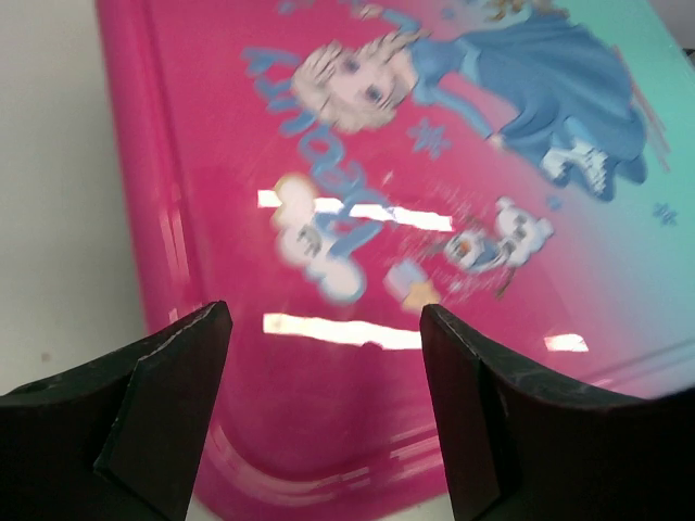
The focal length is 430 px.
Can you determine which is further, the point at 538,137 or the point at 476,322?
the point at 538,137

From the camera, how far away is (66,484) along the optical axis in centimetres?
6.6

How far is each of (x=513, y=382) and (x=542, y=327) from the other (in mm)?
136

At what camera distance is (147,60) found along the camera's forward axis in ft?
0.656

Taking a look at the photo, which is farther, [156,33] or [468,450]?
[156,33]

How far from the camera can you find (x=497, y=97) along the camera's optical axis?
0.803ft

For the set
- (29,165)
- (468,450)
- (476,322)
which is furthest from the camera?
(29,165)

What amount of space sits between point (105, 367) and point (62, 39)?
51.8 cm

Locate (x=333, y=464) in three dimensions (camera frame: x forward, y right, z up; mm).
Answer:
(159, -2, -75)

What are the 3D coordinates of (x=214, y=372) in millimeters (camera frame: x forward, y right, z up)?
(133, -39, -34)

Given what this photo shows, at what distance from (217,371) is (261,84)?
0.145 metres

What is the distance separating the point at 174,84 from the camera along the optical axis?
0.200 meters

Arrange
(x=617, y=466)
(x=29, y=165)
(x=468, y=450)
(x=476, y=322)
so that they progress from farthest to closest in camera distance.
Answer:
(x=29, y=165), (x=476, y=322), (x=468, y=450), (x=617, y=466)

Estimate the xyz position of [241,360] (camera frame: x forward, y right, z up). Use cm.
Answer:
(16.4, -3.7, -3.7)

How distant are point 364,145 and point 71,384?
168mm

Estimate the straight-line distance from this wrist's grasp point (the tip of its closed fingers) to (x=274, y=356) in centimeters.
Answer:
3.3

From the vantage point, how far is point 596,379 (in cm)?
19.6

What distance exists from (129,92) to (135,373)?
0.510ft

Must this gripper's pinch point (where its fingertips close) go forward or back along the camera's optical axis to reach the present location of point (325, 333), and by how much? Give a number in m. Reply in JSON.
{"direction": "forward", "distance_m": 0.025}

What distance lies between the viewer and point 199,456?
121 millimetres

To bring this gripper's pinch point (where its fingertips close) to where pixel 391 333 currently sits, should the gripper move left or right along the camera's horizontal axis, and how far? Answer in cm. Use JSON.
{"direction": "right", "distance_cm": 2.7}

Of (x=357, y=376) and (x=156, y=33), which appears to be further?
(x=156, y=33)

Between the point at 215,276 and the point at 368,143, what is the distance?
10.0cm

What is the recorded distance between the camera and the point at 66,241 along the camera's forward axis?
38.8cm

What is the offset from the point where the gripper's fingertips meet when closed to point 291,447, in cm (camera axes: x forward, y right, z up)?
(0.8, -1.2, -5.1)

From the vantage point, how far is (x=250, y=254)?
17.9cm

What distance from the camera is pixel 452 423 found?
0.108m
